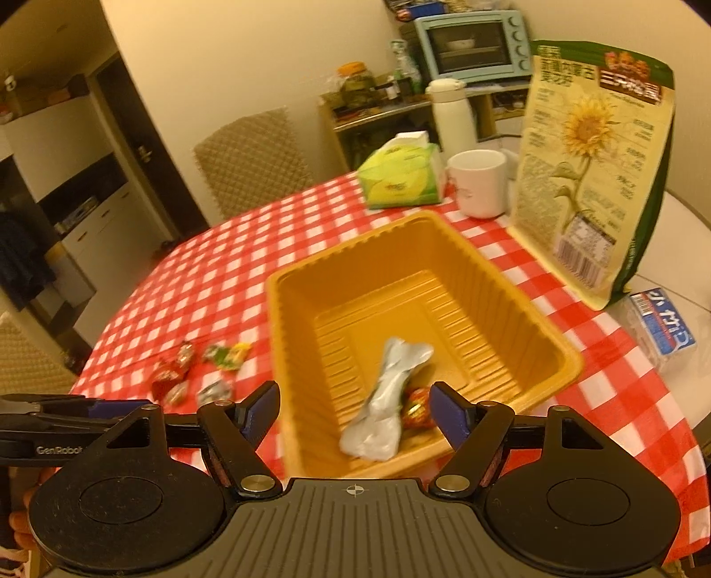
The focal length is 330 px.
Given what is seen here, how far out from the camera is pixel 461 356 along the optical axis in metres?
0.30

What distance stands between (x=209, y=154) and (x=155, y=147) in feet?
7.08

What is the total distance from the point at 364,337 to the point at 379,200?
28.5 cm

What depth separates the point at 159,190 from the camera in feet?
9.23

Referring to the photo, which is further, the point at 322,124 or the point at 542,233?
the point at 322,124

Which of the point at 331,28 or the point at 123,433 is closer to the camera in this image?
the point at 123,433

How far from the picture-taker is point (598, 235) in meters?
0.26

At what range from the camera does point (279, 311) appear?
1.109 ft

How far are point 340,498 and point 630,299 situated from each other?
0.33m

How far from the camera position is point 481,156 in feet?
1.44

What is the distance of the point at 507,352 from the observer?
26.8 centimetres

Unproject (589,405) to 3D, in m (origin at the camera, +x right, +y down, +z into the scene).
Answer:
(0.196, 0.082, 0.219)

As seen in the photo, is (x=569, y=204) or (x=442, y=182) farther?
(x=442, y=182)

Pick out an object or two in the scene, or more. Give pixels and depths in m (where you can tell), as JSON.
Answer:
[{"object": "tall sunflower-seed bag", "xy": [591, 169], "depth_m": 0.245}, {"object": "white-and-green packet", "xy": [391, 400], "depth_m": 0.266}, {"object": "white flask", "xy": [453, 116], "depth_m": 0.500}, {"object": "orange-yellow plastic tray", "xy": [277, 285], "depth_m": 0.375}, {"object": "small blue box", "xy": [662, 329]}, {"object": "white mug", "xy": [478, 182], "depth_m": 0.407}]

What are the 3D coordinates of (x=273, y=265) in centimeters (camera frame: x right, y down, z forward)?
(-13.8, -7.0, 54.4)

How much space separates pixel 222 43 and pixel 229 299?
1291 mm

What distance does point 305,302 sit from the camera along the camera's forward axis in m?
0.40

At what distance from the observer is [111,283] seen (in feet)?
6.97
